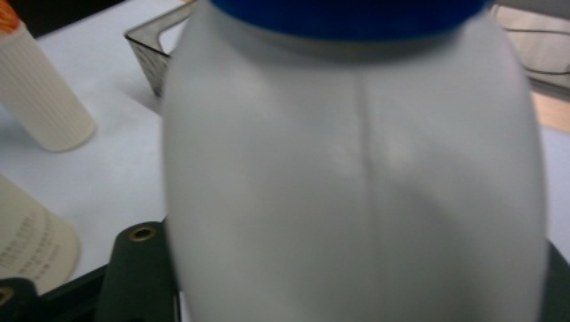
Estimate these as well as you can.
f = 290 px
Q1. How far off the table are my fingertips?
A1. roughly 5.1 inches

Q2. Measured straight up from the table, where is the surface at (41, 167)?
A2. roughly 0.0 inches

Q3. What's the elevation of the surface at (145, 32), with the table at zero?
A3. roughly 2.7 inches

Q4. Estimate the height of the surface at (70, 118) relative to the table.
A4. roughly 1.2 inches

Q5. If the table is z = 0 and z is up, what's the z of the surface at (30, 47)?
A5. roughly 3.9 inches

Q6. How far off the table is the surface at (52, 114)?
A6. roughly 1.7 inches

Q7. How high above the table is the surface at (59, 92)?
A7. roughly 2.3 inches

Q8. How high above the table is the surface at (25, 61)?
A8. roughly 3.7 inches

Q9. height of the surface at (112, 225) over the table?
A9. roughly 0.0 inches

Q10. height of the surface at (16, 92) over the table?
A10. roughly 2.9 inches

